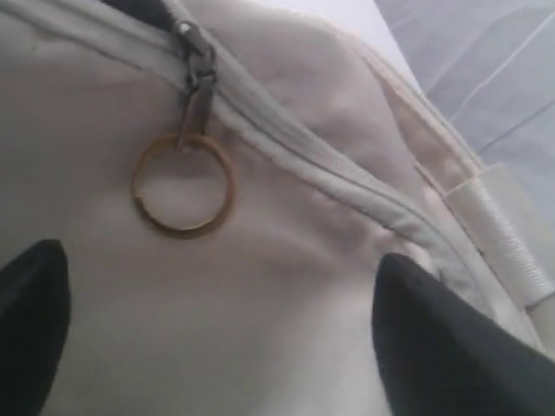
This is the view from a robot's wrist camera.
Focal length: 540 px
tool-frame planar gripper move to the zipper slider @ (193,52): Left by 0.3 inches; up by 1.8 inches
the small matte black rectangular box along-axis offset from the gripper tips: No small matte black rectangular box in this image
